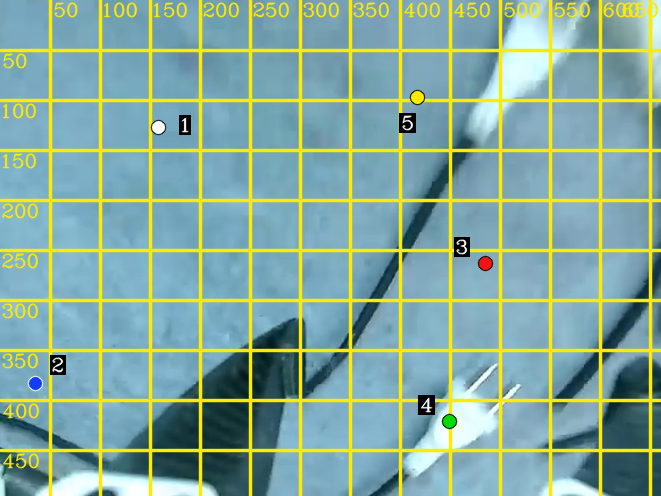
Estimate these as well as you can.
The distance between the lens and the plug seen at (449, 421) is 7.5 inches.
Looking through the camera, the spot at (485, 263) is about 7.4 inches away.
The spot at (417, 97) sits 7.1 inches from the camera.
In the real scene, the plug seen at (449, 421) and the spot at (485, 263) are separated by 2.6 inches, point to point.
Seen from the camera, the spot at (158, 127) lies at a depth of 7.6 inches.
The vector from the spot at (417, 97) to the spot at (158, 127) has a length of 4.0 inches.
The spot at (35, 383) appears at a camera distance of 8.7 inches.
